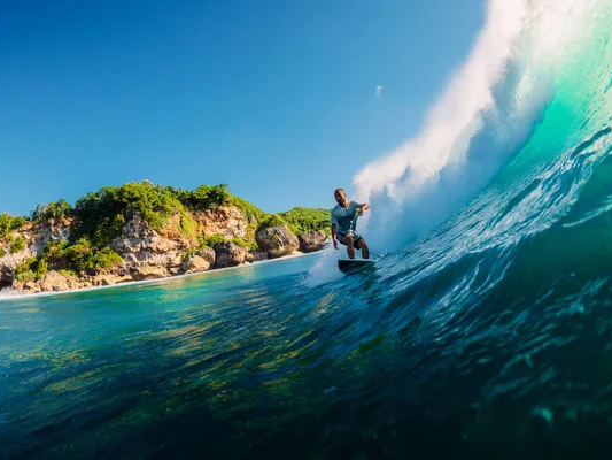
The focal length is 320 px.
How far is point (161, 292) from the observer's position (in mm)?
19054

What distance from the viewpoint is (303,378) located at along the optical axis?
9.34 ft

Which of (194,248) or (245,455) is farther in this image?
(194,248)

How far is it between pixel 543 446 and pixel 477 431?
281 mm

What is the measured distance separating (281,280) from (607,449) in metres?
14.2

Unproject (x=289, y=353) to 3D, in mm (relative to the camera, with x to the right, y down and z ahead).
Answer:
(-180, 1441, 3725)

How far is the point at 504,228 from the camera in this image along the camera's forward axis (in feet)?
14.6

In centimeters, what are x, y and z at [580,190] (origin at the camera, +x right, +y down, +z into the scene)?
(297, -43, 333)

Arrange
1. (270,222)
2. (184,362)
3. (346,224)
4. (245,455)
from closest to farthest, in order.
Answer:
1. (245,455)
2. (184,362)
3. (346,224)
4. (270,222)

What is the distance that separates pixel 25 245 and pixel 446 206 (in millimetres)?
60351

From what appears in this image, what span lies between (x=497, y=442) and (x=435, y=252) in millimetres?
5247

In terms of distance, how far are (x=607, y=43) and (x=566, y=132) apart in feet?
8.07

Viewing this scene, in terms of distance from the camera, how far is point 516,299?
2.68 m

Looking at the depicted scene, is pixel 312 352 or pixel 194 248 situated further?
pixel 194 248

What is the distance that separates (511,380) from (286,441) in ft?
4.60

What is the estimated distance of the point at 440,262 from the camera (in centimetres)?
517

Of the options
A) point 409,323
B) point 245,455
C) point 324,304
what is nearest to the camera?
point 245,455

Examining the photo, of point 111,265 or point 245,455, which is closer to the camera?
point 245,455

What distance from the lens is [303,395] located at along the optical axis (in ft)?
8.27

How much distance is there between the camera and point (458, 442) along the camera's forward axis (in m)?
1.55

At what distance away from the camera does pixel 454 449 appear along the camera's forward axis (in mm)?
1526

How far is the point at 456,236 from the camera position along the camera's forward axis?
261 inches

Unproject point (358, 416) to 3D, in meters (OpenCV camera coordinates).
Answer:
(0.34, 1.18, 2.00)
